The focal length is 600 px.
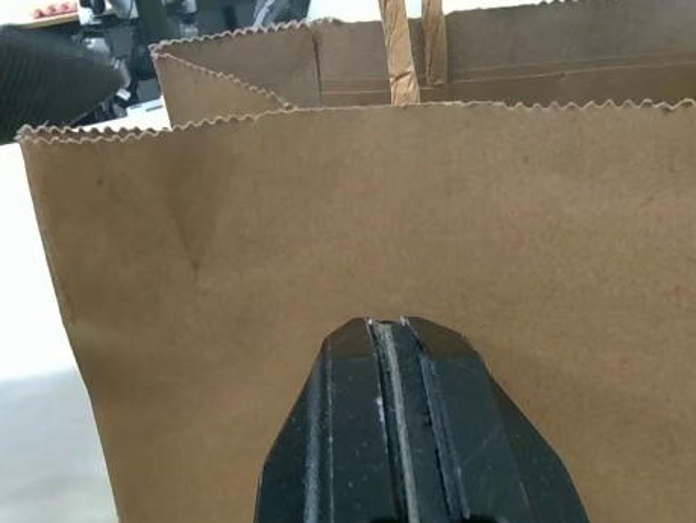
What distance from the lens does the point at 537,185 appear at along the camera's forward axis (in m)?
0.093

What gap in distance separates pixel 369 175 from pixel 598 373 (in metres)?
0.049

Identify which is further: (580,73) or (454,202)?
(580,73)

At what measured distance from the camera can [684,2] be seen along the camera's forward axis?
0.651ft

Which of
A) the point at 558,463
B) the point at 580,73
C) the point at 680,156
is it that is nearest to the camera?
the point at 558,463

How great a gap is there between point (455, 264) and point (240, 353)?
0.135 ft

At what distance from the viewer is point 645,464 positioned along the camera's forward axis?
3.82 inches

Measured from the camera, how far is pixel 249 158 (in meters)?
0.099

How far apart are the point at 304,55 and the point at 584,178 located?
0.125 meters

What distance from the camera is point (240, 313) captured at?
106 millimetres

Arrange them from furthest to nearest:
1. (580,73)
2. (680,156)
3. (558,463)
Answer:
(580,73) > (680,156) > (558,463)

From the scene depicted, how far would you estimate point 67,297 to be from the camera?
0.339 feet

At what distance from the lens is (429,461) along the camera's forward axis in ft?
0.203

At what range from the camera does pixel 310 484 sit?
0.197 ft

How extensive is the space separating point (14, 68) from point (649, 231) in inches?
5.47

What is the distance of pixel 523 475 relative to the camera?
6.2 centimetres

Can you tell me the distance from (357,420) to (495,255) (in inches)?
1.67

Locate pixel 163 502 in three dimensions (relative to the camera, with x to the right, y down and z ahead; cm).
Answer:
(-3.6, 4.7, 11.5)

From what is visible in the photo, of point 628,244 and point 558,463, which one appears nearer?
point 558,463

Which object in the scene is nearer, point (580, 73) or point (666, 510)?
point (666, 510)

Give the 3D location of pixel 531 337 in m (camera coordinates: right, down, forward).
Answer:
(0.030, 0.012, 0.097)

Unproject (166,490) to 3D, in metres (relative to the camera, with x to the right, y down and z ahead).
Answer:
(-0.035, 0.045, 0.114)

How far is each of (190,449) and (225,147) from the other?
0.057 m
